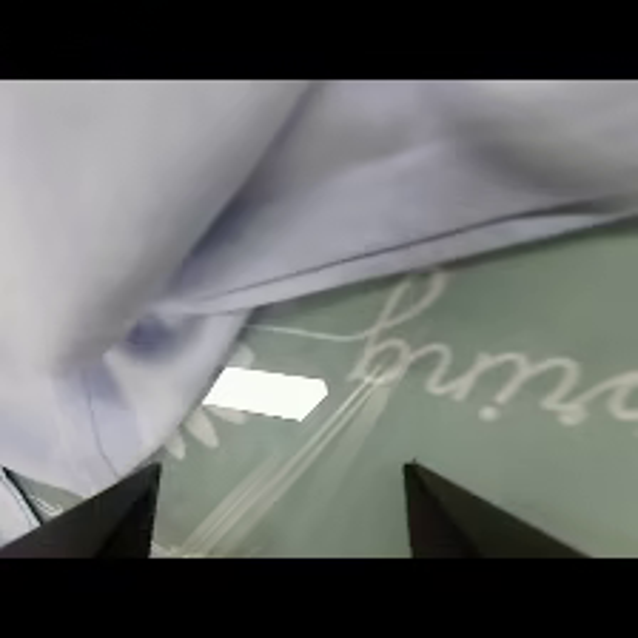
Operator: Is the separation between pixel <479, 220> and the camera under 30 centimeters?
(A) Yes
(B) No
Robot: A
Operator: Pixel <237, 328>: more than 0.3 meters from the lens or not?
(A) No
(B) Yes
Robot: A
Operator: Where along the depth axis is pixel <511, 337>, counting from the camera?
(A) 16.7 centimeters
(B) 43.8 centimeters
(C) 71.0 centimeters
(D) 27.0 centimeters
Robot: A
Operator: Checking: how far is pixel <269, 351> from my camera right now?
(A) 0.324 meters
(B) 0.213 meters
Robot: B
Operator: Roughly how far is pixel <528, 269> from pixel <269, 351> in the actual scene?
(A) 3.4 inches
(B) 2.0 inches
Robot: A
